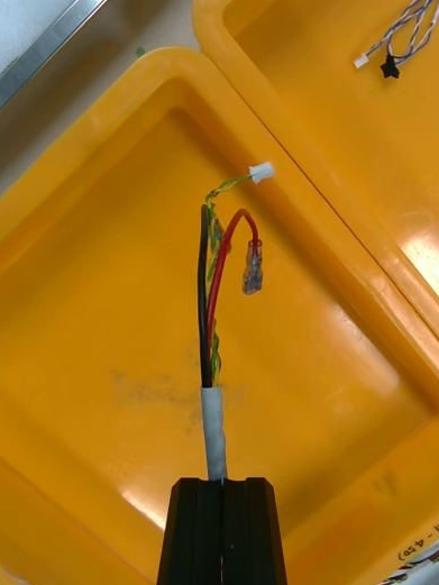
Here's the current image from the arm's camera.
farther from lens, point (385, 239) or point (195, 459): point (195, 459)
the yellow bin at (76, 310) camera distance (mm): 303
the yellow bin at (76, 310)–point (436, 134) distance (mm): 270
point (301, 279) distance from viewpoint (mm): 309
